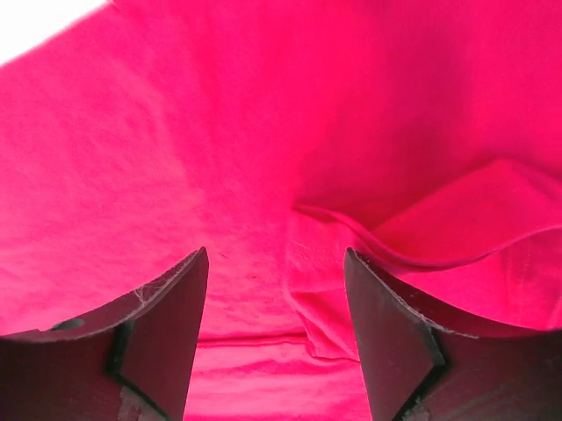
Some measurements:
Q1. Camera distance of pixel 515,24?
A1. Estimated at 12.1 cm.

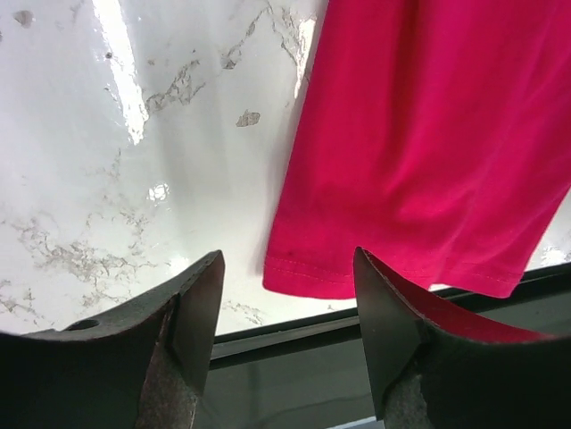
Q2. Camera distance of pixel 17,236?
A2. Estimated at 16.1 cm.

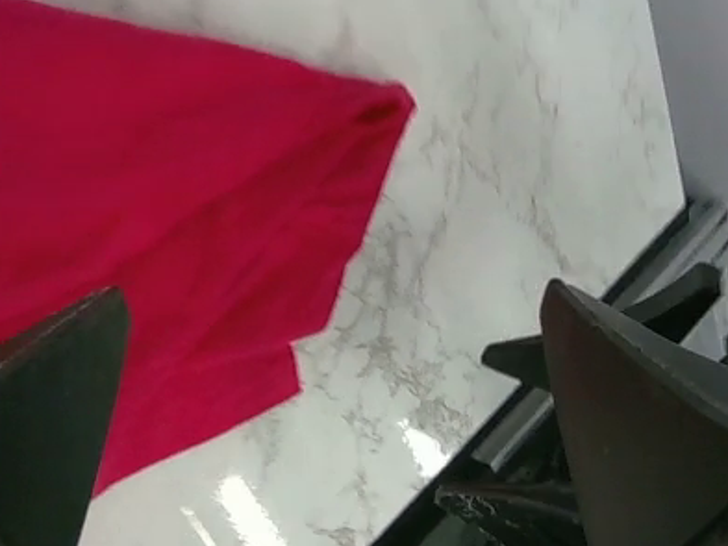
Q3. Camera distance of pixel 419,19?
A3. Estimated at 42.8 cm.

